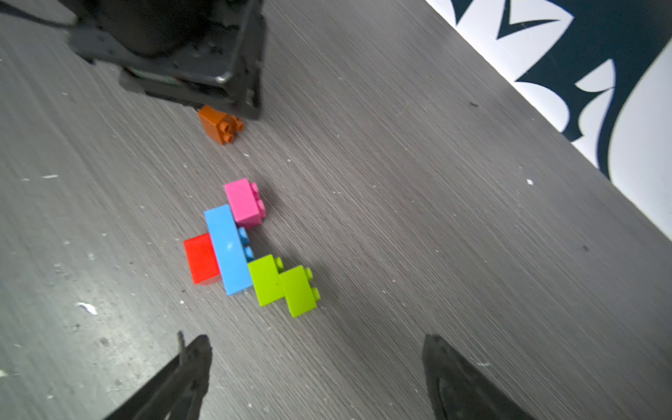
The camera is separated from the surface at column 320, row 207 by 23.2 centimeters.
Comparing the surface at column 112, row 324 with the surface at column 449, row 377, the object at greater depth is the surface at column 112, row 324.
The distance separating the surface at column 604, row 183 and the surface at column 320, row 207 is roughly 38.3 centimeters.
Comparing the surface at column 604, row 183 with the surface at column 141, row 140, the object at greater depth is the surface at column 604, row 183.
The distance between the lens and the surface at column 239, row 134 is 24.3 centimeters.
